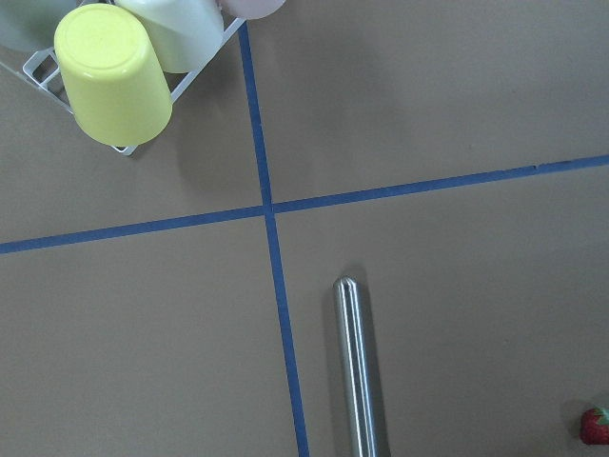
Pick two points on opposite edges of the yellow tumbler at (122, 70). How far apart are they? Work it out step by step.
Actual size ~ 6.3 cm
Edges: (66, 91), (156, 58)
Apparent size = sqrt((156 - 66)**2 + (91 - 58)**2) = 96 px
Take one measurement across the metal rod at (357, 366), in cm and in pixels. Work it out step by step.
Actual size ~ 2.2 cm
Edges: (342, 368), (367, 366)
Apparent size = sqrt((367 - 342)**2 + (368 - 366)**2) = 25 px
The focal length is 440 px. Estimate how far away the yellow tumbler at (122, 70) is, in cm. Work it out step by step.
Distance from the camera = focal length * actual size / apparent size = 440 * 6.3 / 96 = 28.9 cm
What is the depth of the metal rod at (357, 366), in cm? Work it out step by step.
Distance from the camera = focal length * actual size / apparent size = 440 * 2.2 / 25 = 38.7 cm
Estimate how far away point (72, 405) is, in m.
0.41
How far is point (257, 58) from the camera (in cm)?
43.8
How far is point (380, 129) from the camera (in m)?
0.43
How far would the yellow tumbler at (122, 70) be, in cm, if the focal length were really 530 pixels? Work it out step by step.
Distance from the camera = focal length * actual size / apparent size = 530 * 6.3 / 96 = 34.8 cm
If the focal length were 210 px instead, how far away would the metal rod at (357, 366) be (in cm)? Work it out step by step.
Distance from the camera = focal length * actual size / apparent size = 210 * 2.2 / 25 = 18.5 cm
